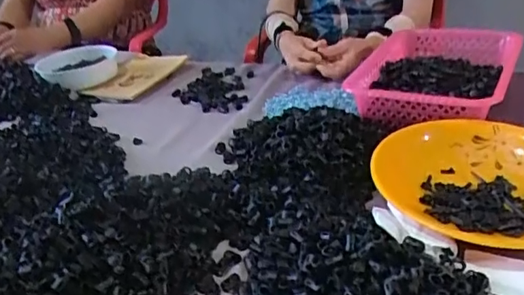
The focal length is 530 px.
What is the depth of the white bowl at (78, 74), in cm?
109.2
